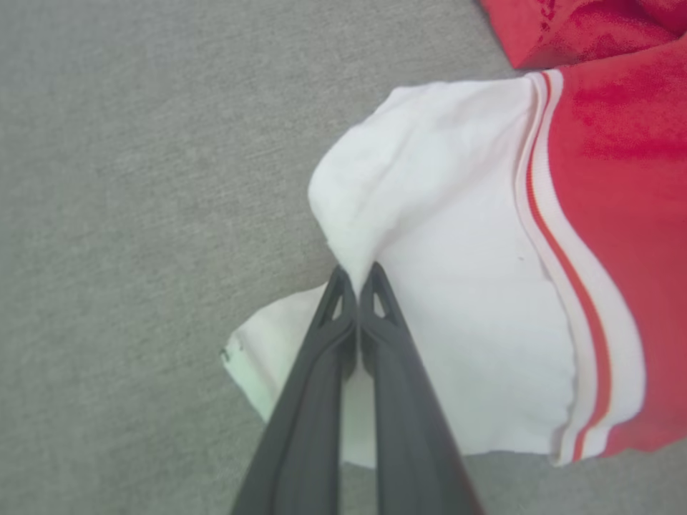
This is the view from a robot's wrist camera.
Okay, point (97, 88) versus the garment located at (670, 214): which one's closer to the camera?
That would be the garment located at (670, 214).
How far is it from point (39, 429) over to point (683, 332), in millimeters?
The distance is about 234 millimeters.
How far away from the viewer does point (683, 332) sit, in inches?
I'd estimate 4.3 inches.
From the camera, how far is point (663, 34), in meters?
It's 0.127 meters away.
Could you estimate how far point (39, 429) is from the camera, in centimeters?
The depth is 13.4 centimeters.
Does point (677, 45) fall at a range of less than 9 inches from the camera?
Yes
